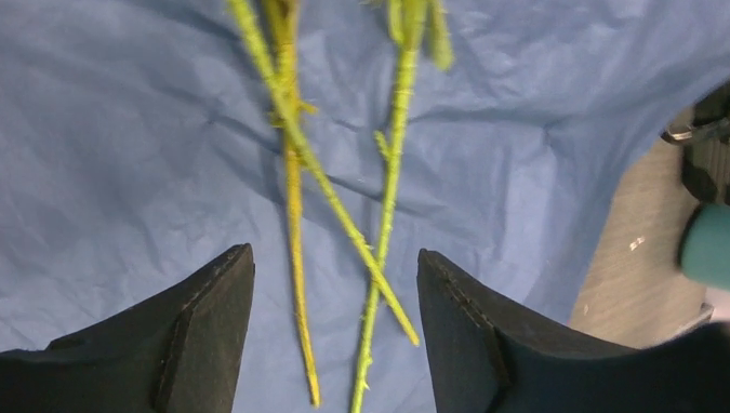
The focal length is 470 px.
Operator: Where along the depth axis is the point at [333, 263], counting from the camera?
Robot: 22.6 cm
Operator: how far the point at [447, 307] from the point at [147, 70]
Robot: 12.2 cm
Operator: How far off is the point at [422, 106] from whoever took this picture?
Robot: 22.2 cm
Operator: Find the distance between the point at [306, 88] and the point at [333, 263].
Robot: 8.5 cm
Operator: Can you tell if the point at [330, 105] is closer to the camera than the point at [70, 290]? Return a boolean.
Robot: false
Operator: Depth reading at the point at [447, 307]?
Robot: 11.0 cm
